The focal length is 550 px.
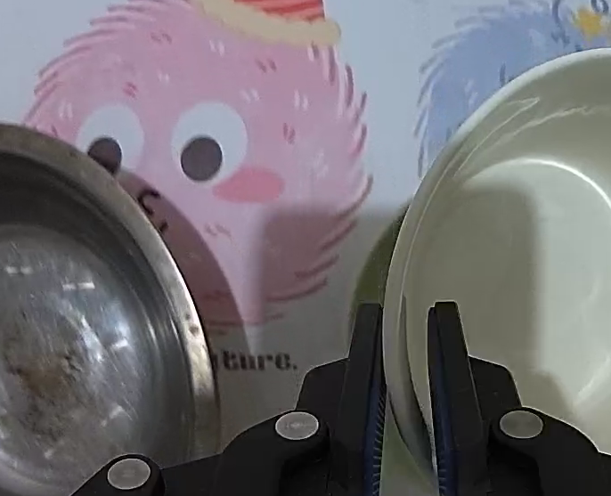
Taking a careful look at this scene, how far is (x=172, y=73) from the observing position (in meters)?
0.235

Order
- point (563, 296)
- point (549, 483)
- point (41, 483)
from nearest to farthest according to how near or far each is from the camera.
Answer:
point (549, 483) → point (563, 296) → point (41, 483)

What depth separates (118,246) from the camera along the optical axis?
19.8cm

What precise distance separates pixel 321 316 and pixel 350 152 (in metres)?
0.071

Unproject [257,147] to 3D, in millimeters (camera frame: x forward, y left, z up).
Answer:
(233, 21, 43)

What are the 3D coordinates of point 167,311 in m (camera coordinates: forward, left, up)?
(0.176, 0.045, -0.021)

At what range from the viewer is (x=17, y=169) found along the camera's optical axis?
0.618 feet

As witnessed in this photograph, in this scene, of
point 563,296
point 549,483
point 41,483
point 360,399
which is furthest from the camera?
point 41,483

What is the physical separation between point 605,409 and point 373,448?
0.333 ft

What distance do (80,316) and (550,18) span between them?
26.2 centimetres

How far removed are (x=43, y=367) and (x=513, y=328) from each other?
198 millimetres

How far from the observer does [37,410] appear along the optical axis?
22.7 centimetres

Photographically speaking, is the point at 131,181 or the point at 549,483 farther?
the point at 131,181

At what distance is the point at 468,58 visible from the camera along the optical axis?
0.767ft

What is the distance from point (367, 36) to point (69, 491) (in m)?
0.256

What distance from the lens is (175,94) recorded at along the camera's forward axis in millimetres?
235

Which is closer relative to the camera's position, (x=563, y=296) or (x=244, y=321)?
(x=563, y=296)

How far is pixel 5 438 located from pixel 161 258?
0.479ft

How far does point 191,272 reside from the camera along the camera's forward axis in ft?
0.759

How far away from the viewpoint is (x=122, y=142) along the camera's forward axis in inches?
9.23

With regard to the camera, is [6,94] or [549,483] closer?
[549,483]

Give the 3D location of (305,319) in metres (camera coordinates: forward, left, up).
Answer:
(0.230, 0.001, -0.030)

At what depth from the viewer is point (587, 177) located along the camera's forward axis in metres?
0.148
